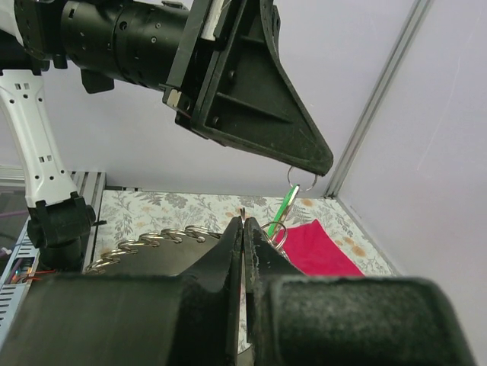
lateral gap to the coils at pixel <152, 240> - 2 inches to the left.
